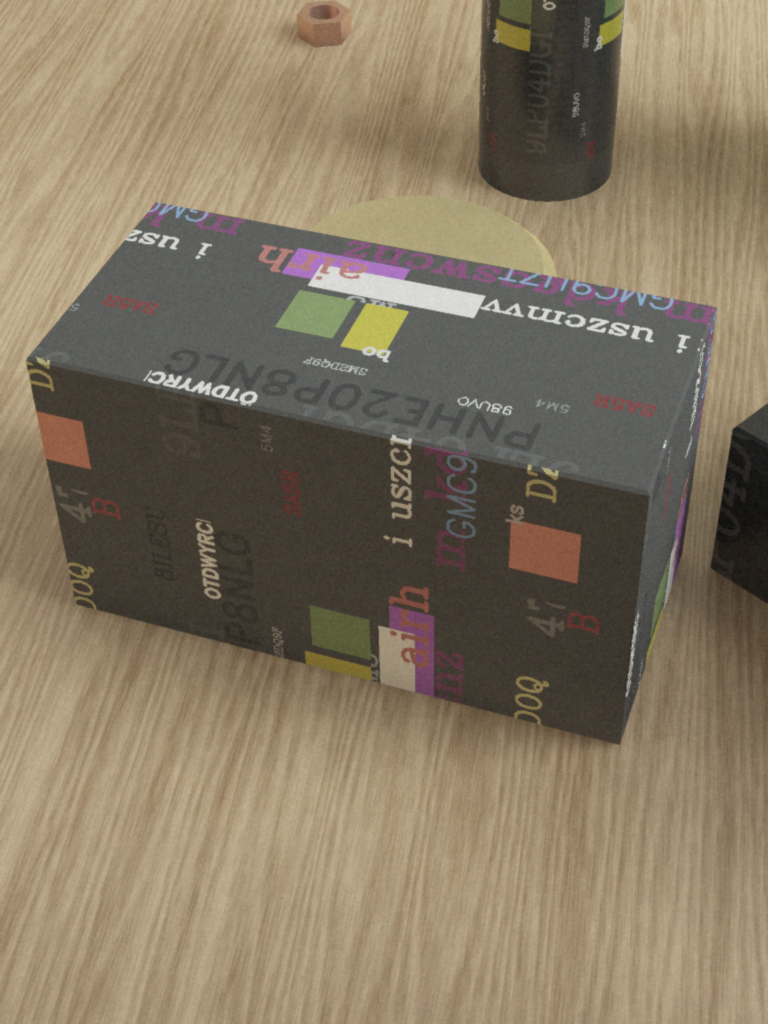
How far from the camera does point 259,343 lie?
0.399 metres

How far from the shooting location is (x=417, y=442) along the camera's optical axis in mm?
372

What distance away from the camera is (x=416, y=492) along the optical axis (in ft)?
1.251

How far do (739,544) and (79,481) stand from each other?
172mm

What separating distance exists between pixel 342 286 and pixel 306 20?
29.9 cm

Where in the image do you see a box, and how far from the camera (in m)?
[377, 460], 0.379 m

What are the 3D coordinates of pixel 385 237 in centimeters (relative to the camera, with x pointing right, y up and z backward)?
(0.0, 8.4, -51.8)

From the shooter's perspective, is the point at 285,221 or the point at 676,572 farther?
the point at 285,221

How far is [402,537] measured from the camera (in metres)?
0.393

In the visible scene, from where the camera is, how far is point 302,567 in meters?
0.412

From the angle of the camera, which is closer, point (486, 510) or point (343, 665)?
point (486, 510)

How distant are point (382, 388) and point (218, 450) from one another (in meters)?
0.042

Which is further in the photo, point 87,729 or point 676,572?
point 676,572

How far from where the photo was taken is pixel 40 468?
49.5 centimetres

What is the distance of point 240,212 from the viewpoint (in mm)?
594

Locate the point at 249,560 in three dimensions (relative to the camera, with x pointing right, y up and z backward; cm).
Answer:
(-3.3, -1.2, -41.7)

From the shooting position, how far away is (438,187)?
603 mm

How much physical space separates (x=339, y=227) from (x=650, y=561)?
0.183 metres
